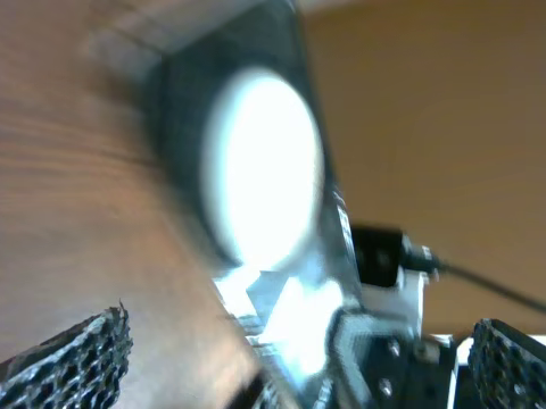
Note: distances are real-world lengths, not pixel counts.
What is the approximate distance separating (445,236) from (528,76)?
15.13 inches

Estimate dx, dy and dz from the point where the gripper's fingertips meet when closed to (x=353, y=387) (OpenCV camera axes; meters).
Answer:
(0.029, 0.051, 0.073)

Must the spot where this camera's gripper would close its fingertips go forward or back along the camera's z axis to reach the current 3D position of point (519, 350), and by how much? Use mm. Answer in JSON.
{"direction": "back", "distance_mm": 21}

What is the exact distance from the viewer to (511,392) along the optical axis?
7.8 cm

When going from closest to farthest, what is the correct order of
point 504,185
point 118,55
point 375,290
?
point 375,290, point 118,55, point 504,185

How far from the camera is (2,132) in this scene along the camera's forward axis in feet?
0.844

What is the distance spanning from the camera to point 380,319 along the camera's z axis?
0.608ft

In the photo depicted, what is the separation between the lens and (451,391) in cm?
19.6

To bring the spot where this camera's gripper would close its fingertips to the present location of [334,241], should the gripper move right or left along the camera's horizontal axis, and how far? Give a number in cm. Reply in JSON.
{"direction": "right", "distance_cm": 1.9}

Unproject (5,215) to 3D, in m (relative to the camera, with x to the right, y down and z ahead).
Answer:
(-0.170, 0.007, 0.252)

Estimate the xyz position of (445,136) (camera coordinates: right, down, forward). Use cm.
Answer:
(38.4, -15.1, 79.0)

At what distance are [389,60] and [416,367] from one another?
77.1cm

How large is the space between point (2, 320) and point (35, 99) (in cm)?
15.4

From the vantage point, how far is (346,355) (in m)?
0.165

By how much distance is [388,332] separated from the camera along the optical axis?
0.192 m

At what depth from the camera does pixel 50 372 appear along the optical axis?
0.071m

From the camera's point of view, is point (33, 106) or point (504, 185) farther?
point (504, 185)

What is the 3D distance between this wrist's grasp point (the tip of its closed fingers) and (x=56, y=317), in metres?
0.246

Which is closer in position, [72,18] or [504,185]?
[72,18]

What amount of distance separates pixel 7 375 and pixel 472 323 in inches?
35.74

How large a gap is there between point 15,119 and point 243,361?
16.35 inches

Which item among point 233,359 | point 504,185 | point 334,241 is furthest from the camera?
point 504,185

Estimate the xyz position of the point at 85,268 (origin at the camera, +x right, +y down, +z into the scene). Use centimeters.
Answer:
(-14.6, 5.0, 30.3)

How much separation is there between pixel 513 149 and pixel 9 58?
84.8 cm

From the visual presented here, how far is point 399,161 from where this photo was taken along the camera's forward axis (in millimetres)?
823

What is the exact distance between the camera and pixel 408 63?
80.7 centimetres

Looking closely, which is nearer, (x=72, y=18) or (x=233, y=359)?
(x=72, y=18)
